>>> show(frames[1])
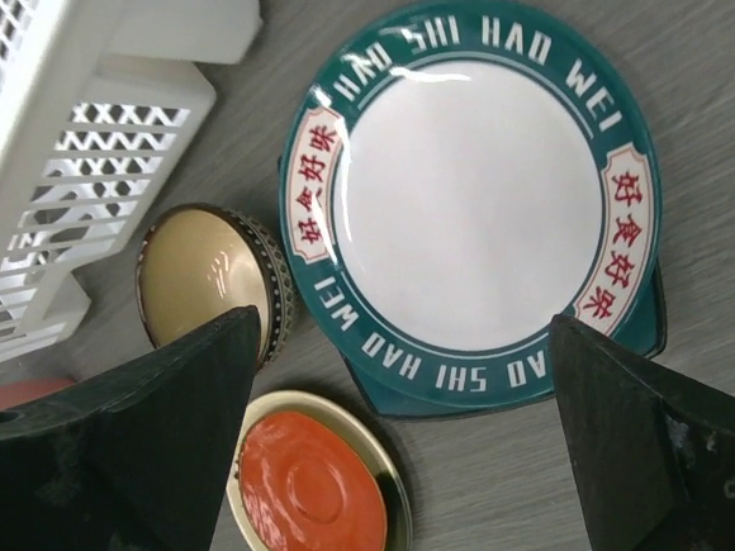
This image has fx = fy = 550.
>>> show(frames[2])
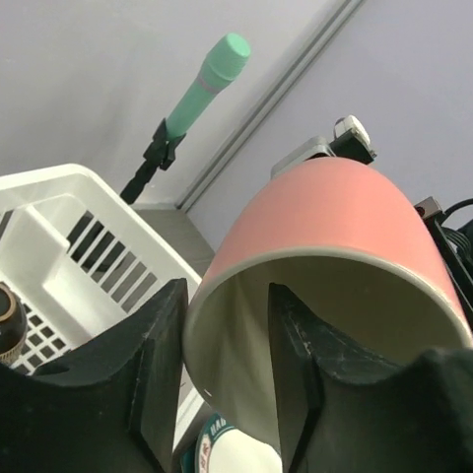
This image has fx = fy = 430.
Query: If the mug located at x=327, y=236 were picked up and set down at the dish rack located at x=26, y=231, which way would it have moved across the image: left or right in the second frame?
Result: Left.
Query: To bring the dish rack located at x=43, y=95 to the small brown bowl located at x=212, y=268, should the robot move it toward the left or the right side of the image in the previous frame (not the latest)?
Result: Right.
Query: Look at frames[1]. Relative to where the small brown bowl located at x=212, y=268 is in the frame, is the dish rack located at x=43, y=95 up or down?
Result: Up.
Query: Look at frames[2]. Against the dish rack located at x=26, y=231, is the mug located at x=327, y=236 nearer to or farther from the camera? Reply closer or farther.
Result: Closer.
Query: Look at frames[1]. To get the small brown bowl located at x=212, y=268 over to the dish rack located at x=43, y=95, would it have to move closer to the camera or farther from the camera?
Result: Closer.
